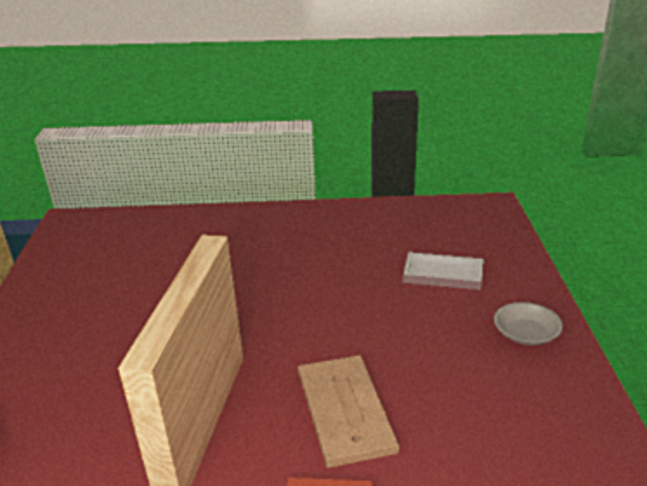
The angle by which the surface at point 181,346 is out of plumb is 0 deg.
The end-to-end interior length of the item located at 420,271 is 9 cm.
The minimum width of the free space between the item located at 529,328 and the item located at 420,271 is 6 cm.
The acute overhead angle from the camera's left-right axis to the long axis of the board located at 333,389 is 77 deg.
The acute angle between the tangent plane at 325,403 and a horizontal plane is 0 deg.
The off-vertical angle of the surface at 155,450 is 0 deg.
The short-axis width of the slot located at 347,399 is 2 cm.
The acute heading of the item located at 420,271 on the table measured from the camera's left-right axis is 13 deg.
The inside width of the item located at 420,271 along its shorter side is 5 cm.
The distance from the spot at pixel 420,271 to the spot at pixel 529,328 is 17 cm.
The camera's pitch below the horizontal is 30 deg.
